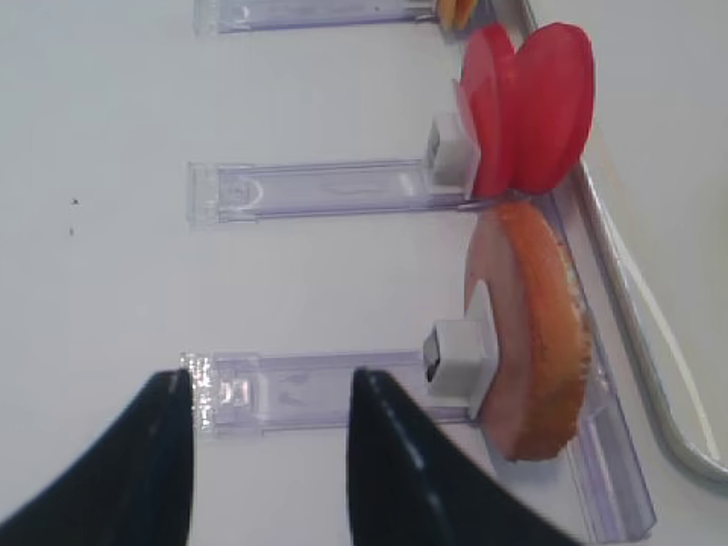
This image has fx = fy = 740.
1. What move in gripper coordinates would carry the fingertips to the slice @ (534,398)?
Right 88 millimeters / down 70 millimeters / forward 103 millimeters.
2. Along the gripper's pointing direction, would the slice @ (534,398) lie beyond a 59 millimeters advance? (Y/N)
Y.
